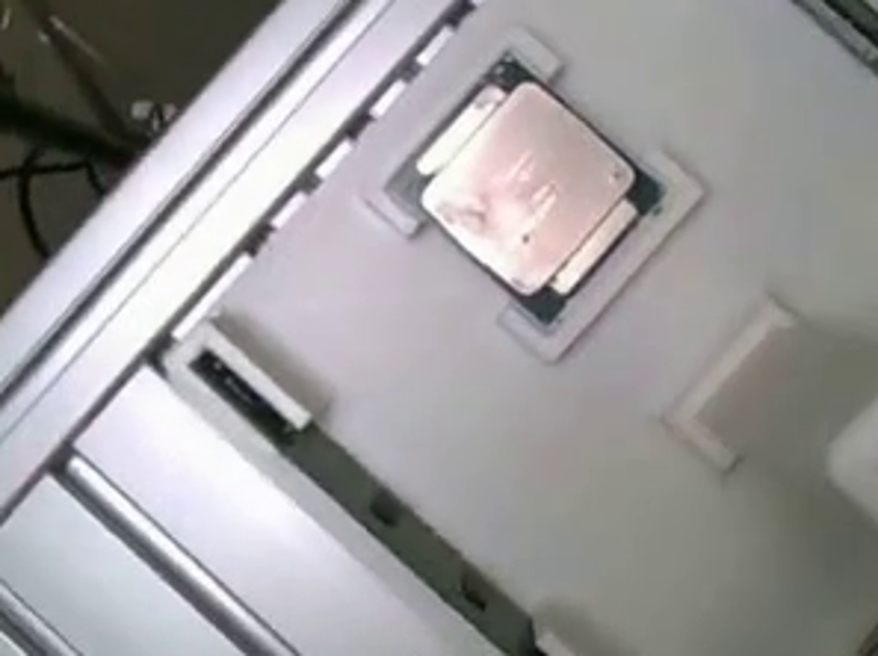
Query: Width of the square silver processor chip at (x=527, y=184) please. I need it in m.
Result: 0.048 m
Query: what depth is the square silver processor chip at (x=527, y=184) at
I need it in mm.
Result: 286 mm
